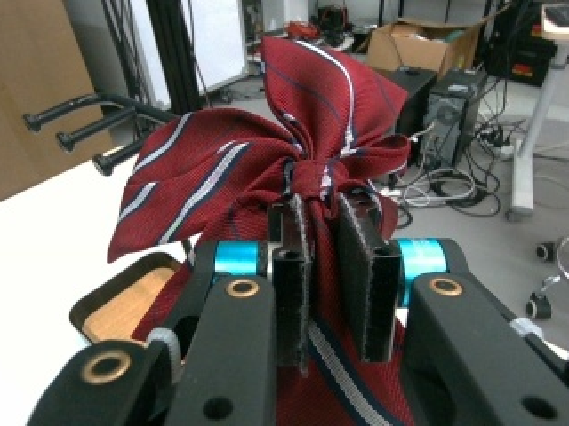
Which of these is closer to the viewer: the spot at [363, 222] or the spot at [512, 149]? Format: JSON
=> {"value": "spot at [363, 222]"}
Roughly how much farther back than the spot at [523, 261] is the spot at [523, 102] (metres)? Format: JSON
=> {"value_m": 0.92}
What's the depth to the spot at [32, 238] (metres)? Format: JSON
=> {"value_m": 0.44}
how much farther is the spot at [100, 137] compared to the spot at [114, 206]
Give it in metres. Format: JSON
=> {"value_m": 1.45}
